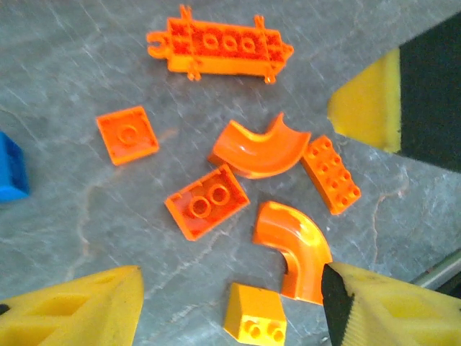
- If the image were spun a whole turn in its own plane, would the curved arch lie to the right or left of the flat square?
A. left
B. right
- B
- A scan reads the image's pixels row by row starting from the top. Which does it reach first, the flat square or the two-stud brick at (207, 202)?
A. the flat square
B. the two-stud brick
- A
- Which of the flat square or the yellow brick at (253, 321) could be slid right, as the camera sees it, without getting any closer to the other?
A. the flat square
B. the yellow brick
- B
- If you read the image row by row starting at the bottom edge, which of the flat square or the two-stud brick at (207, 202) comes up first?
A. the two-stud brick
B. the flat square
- A
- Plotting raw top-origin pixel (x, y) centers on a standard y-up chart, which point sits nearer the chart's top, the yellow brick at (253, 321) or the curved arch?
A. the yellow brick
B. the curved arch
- A
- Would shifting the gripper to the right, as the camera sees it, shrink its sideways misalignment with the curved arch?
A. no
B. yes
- B
